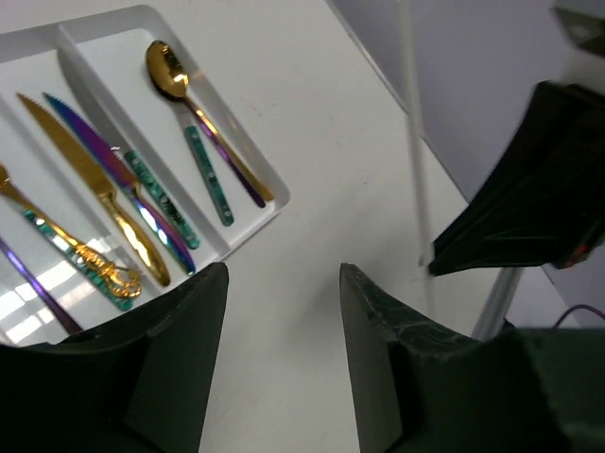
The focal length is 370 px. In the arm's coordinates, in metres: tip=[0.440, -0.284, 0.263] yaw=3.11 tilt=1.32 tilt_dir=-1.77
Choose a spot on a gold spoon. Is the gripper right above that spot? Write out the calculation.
Gold spoon: at (173, 68)
Where the gripper would land: (148, 331)
Error right in the image: about -0.024 m (measured parallel to the ground, though from here the point appears right of the landing spot)
Error up in the image: about 0.271 m
Image right, in the arm's axes = (cos(yaw), sin(yaw)) = (cos(3.11), sin(3.11)) = (-1.000, 0.032)
Image up, in the arm's axes = (-sin(yaw), cos(yaw)) = (-0.032, -1.000)
Move = error right * image right + error up * image up = -0.024 * (-1.000, 0.032) + 0.271 * (-0.032, -1.000) = (0.015, -0.272) m
Goal = tip + move = (0.440, -0.284) + (0.015, -0.272) = (0.455, -0.556) m
Length of the move = sqrt(0.015^2 + (-0.272)^2) = 0.272 m
Lined up (within 0.02 m)? 0.272 >= 0.02, so no
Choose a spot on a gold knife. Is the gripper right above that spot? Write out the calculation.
Gold knife: at (90, 179)
Where the gripper would land: (148, 331)
Error right in the image: about -0.074 m
Error up in the image: about 0.130 m
Image right, in the arm's axes = (cos(yaw), sin(yaw)) = (cos(3.11), sin(3.11)) = (-1.000, 0.032)
Image up, in the arm's axes = (-sin(yaw), cos(yaw)) = (-0.032, -1.000)
Move = error right * image right + error up * image up = -0.074 * (-1.000, 0.032) + 0.130 * (-0.032, -1.000) = (0.070, -0.132) m
Goal = tip + move = (0.440, -0.284) + (0.070, -0.132) = (0.510, -0.416) m
Length of the move = sqrt(0.070^2 + (-0.132)^2) = 0.149 m
Lined up (within 0.02 m)? 0.149 >= 0.02, so no
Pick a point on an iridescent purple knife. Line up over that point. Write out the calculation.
Iridescent purple knife: at (112, 156)
Where the gripper would land: (148, 331)
Error right in the image: about -0.061 m
Error up in the image: about 0.159 m
Image right, in the arm's axes = (cos(yaw), sin(yaw)) = (cos(3.11), sin(3.11)) = (-1.000, 0.032)
Image up, in the arm's axes = (-sin(yaw), cos(yaw)) = (-0.032, -1.000)
Move = error right * image right + error up * image up = -0.061 * (-1.000, 0.032) + 0.159 * (-0.032, -1.000) = (0.056, -0.161) m
Goal = tip + move = (0.440, -0.284) + (0.056, -0.161) = (0.496, -0.445) m
Length of the move = sqrt(0.056^2 + (-0.161)^2) = 0.170 m
Lined up to begin with (within 0.02 m)? 0.170 >= 0.02, so no
